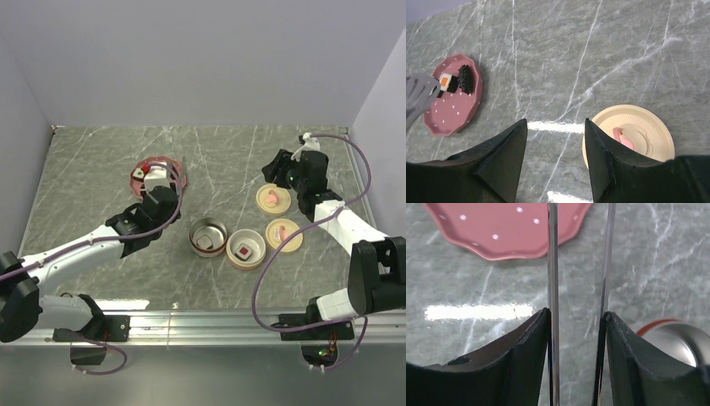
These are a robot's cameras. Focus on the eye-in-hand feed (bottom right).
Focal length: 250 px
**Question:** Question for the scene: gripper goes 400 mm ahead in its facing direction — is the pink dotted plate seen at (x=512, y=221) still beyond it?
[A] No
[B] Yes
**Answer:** [A]

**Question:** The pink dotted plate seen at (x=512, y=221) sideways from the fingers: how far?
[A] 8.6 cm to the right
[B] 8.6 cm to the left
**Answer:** [B]

